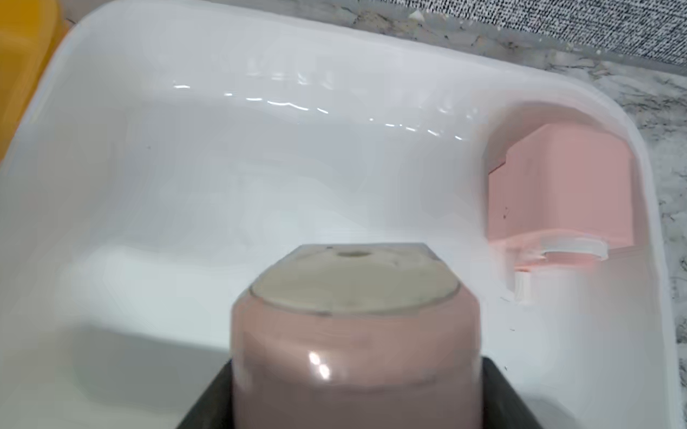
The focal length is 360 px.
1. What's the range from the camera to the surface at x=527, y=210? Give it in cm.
20.8 cm
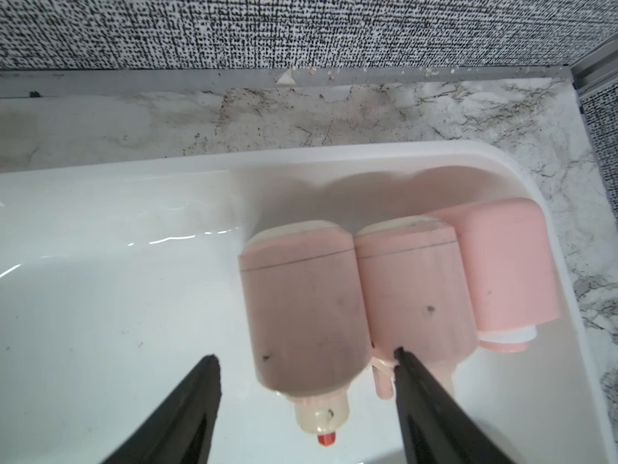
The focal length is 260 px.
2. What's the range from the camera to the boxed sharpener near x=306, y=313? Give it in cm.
10.1 cm
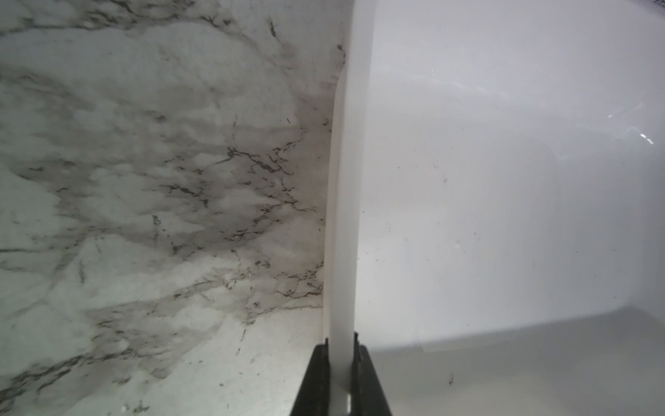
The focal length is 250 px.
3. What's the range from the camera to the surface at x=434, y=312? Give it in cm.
16.2 cm
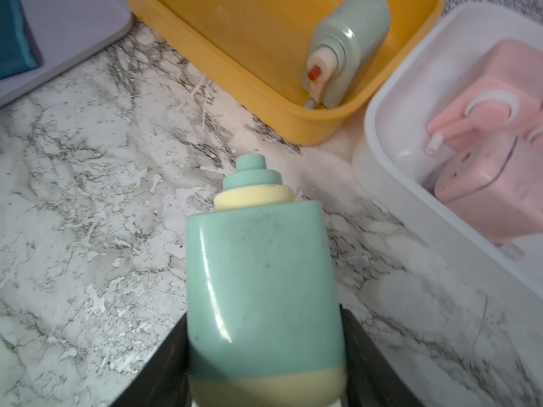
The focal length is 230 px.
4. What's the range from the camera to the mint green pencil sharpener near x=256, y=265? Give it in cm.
7.4 cm
